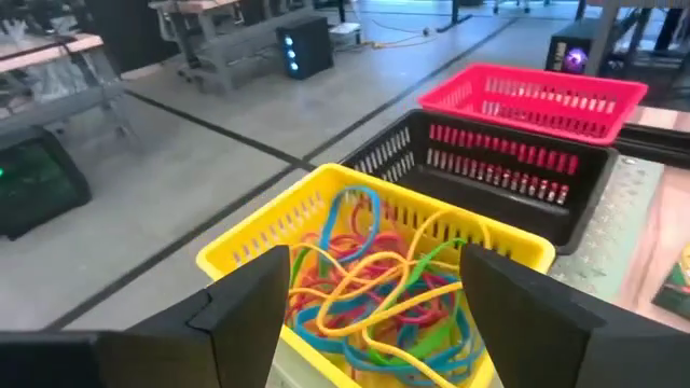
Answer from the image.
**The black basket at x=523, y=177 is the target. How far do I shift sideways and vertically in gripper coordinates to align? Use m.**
Right by 0.124 m, down by 0.021 m

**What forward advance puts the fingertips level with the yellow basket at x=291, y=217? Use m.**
About 0.117 m

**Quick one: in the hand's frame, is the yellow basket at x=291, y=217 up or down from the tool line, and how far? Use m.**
Down by 0.036 m

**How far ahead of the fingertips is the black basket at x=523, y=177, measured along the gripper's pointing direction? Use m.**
About 0.160 m

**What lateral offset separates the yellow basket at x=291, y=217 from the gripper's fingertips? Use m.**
Left by 0.048 m

